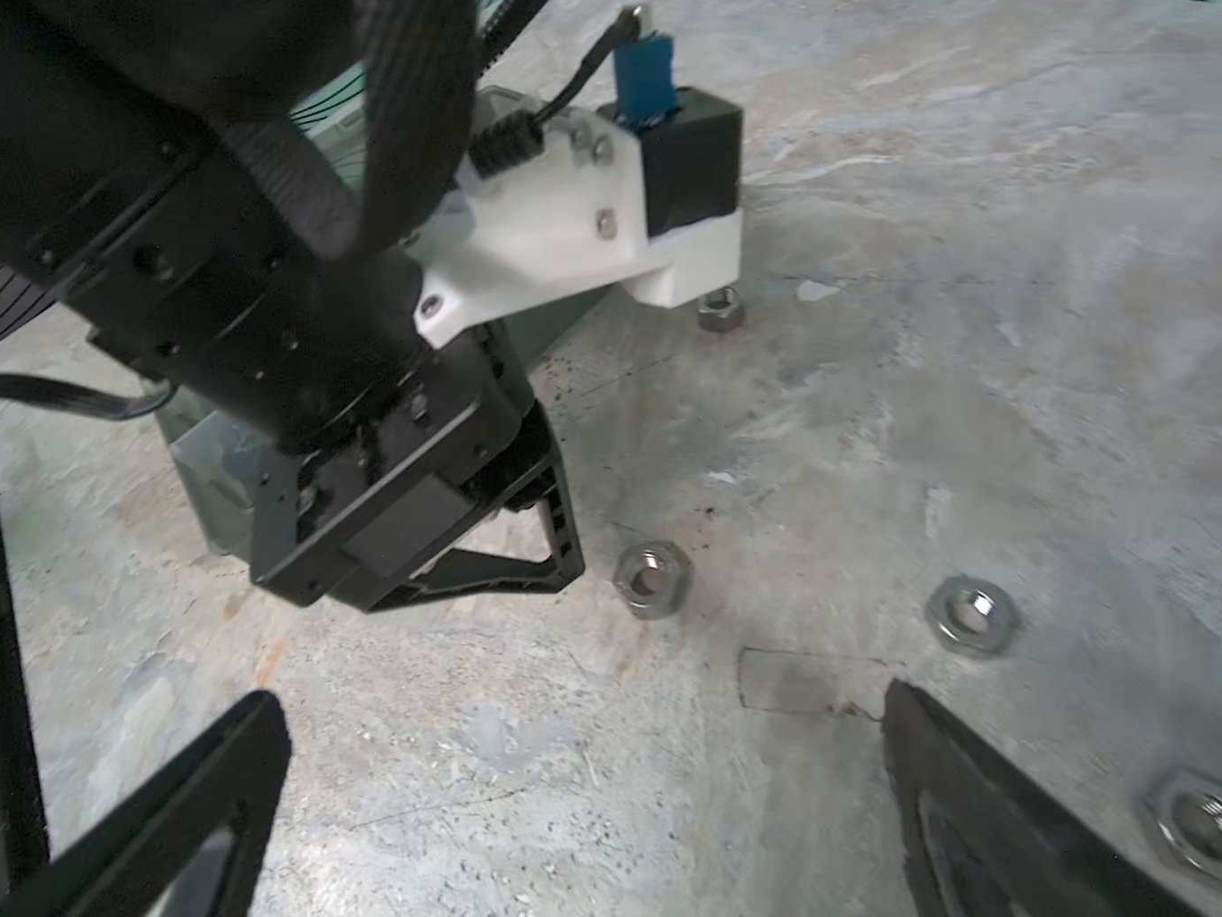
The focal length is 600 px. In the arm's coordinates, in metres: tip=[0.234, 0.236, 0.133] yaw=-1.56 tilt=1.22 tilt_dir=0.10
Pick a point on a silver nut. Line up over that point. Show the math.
Silver nut: at (973, 612)
Spot straight below the gripper: (673, 841)
Gap right in the image: about 0.108 m
Gap up in the image: about 0.055 m
Image right, in the arm's axes = (cos(yaw), sin(yaw)) = (cos(-1.56), sin(-1.56)) = (0.011, -1.000)
Image up, in the arm's axes = (-sin(yaw), cos(yaw)) = (1.000, 0.011)
Move = gap right * image right + gap up * image up = 0.108 * (0.011, -1.000) + 0.055 * (1.000, 0.011) = (0.056, -0.107) m
Target = tip + move = (0.234, 0.236) + (0.056, -0.107) = (0.290, 0.129) m
Length of the move = sqrt(0.056^2 + (-0.107)^2) = 0.121 m
Lined up already (within 0.02 m)? 0.121 >= 0.02, so no
